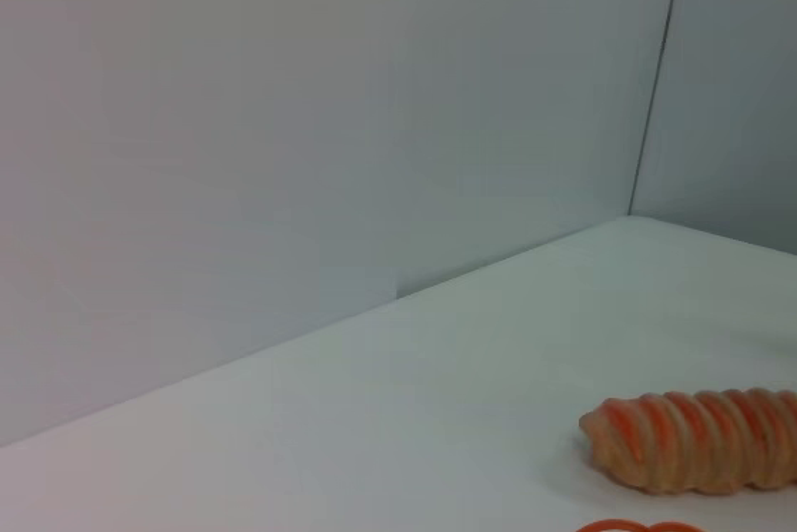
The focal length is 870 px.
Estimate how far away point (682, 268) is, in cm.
78.0
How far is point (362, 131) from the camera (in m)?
0.55
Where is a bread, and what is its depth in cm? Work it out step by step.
Pixel: (713, 441)
Edges: (710, 392), (715, 494)
Apparent size = √((715 - 710)² + (494 - 392)²) = 102 px
Physical size ≈ 5.4 cm
Depth = focal length · physical size / apparent size = 870 · 5.4 / 102 = 46.1 cm
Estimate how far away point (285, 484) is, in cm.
41.6
